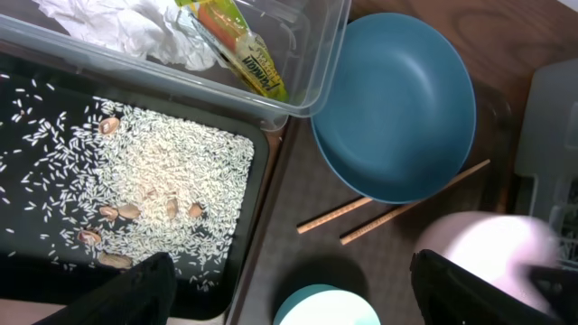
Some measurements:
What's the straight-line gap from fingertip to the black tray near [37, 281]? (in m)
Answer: I estimate 0.287 m.
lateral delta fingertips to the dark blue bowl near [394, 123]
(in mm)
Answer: 126 mm right.
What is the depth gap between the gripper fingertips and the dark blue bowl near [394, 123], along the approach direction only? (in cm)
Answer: Around 27.4 cm forward.
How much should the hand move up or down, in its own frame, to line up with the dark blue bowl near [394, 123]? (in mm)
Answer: The gripper should go 42 mm down.
